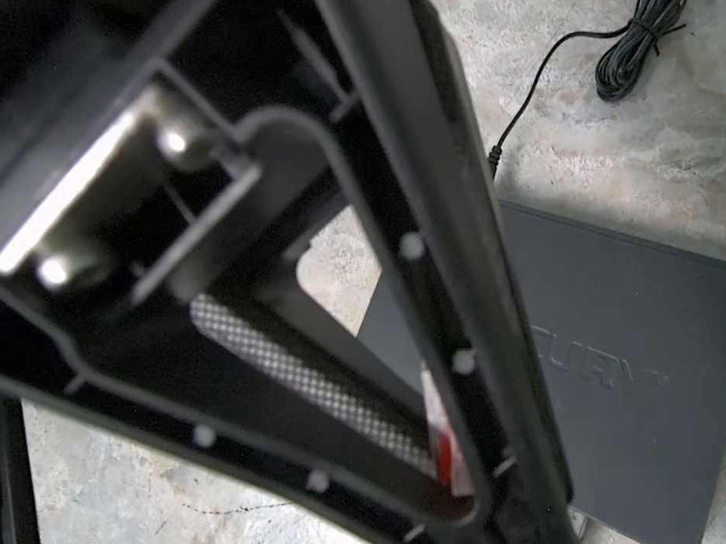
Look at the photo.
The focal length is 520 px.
Work out how far point (519, 105) is from the camera's viewpoint. Round it. -> approximately 26 cm
Is point (41, 439) nearer to the camera than point (585, 359), or the other way round? -> point (585, 359)
what is distance of point (654, 86) to the camera
Round it. -> approximately 23 cm
If you stretched a string from point (519, 105) straight to point (41, 439), how long would it be? Round it. -> approximately 34 cm
From the camera's point of view, is point (59, 497) or point (477, 537) farther away? -> point (59, 497)
What's the z-distance of point (520, 401) from the camera? Round it. -> approximately 6 cm
